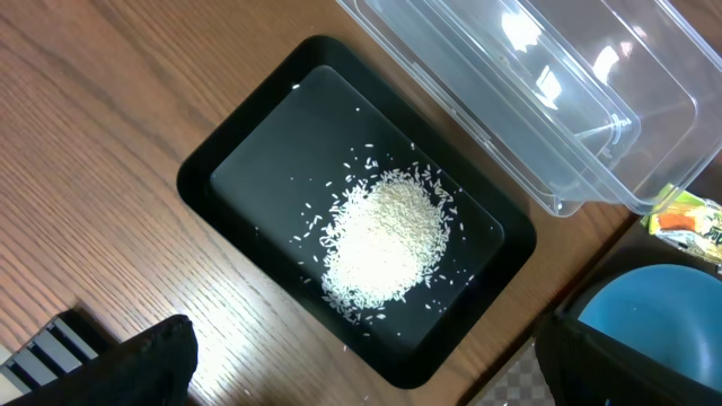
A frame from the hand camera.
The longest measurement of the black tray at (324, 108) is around 29 centimeters.
